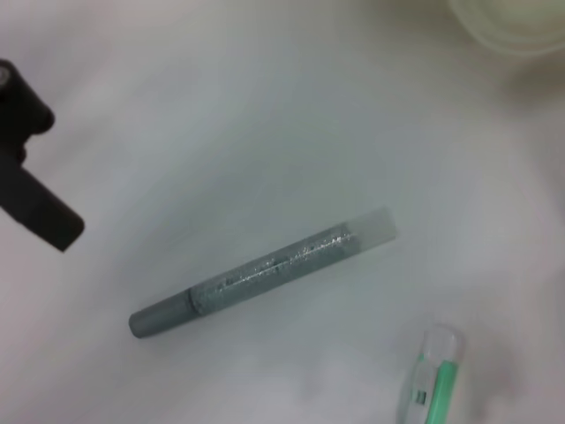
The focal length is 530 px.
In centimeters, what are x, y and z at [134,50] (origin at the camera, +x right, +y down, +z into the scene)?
(-8.7, -9.2, 30.4)

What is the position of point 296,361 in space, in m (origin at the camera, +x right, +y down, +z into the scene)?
(0.003, 0.066, 0.239)

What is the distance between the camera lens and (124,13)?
1.025ft

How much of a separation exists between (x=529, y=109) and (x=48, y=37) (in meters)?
0.269

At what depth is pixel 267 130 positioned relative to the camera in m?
0.272

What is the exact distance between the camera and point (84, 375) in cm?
26.1

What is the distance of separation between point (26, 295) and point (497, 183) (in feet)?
0.781

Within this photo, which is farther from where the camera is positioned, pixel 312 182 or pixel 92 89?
pixel 92 89

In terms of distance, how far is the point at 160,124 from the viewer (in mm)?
287

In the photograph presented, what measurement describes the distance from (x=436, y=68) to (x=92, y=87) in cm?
18.7

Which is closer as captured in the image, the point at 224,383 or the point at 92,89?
the point at 224,383

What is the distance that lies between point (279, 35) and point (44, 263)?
17.2 centimetres

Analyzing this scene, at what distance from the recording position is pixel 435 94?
0.256m

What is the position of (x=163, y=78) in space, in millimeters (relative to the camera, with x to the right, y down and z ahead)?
(-68, -74, 294)

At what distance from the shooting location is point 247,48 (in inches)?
11.30

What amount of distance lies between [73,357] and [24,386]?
0.030 metres

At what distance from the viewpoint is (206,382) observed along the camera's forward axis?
0.246 meters

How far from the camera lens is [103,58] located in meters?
0.308

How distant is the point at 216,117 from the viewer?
0.280 metres

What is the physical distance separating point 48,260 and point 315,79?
16.7 centimetres
